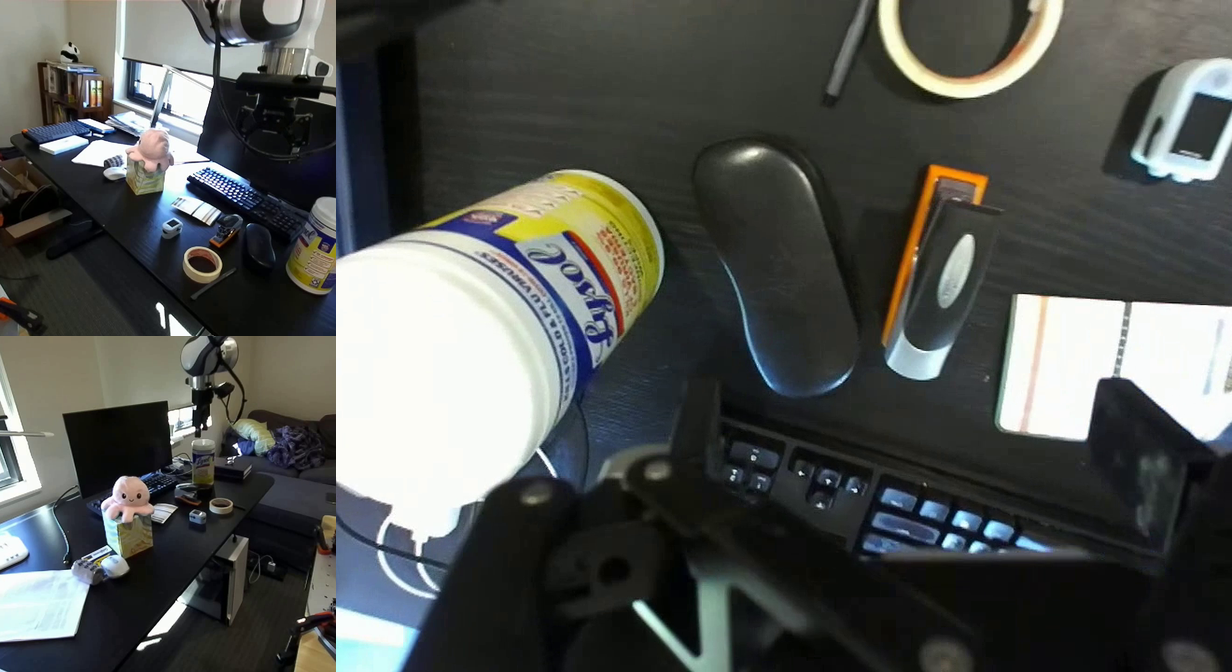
Q: Tell me the distance from the viewpoint to the stapler at (944, 270). A rough figure will do. Reply in plain English.
A: The distance from the camera to the stapler at (944, 270) is 357 millimeters.
Q: Tell me the distance from the viewpoint to the black spectacle case at (777, 266). A rough figure will do. Reply in plain English.
A: The distance from the camera to the black spectacle case at (777, 266) is 401 millimeters.
Q: Tell me the distance from the viewpoint to the tape roll at (968, 86). A rough figure will do. Reply in plain English.
A: The distance from the camera to the tape roll at (968, 86) is 375 millimeters.
